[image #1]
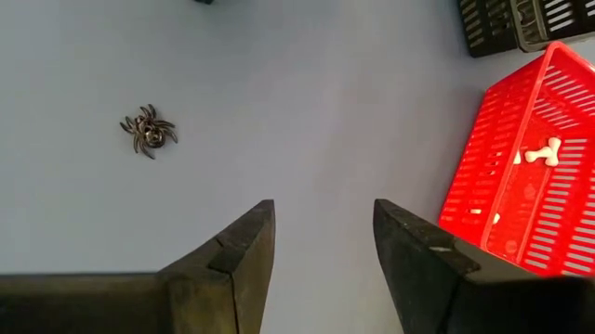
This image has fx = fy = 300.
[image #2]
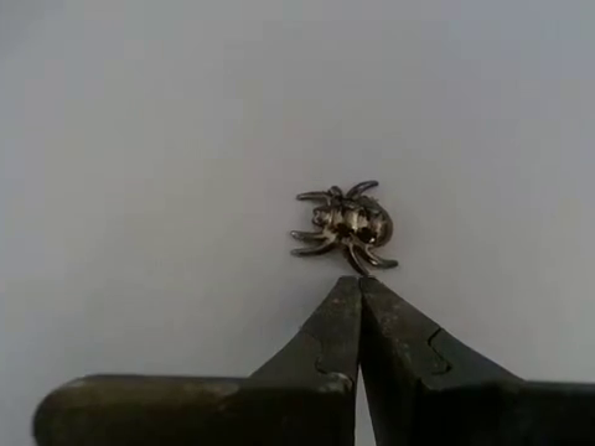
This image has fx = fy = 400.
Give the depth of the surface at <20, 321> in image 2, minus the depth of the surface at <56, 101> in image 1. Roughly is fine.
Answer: -3in.
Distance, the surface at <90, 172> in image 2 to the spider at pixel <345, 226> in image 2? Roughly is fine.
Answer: 3in.
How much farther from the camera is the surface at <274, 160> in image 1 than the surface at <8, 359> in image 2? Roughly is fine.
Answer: 4in.
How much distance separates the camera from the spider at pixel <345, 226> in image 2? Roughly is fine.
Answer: 4in.
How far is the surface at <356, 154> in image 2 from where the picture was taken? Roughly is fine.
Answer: 5in.
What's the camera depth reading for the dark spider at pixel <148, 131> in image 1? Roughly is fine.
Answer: 7in.
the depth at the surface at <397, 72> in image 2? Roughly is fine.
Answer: 5in.
